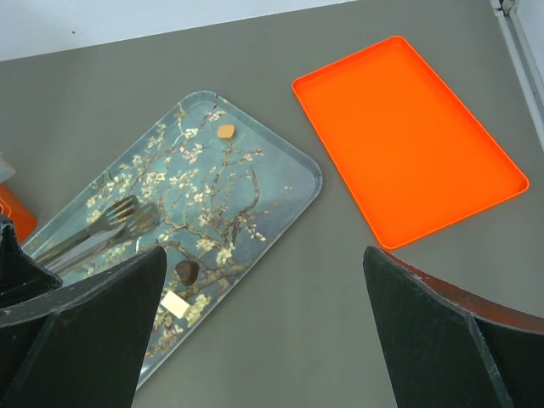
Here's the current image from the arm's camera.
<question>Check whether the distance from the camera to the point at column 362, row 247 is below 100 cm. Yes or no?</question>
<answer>yes</answer>
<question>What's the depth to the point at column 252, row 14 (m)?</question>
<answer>around 0.657 m</answer>
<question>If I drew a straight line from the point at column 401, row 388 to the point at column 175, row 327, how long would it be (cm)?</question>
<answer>around 38.5 cm</answer>
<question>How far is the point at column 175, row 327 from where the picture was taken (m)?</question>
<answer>around 0.438 m</answer>
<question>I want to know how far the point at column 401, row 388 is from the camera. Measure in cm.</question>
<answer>around 10.8 cm</answer>
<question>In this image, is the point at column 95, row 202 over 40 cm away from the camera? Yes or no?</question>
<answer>yes</answer>
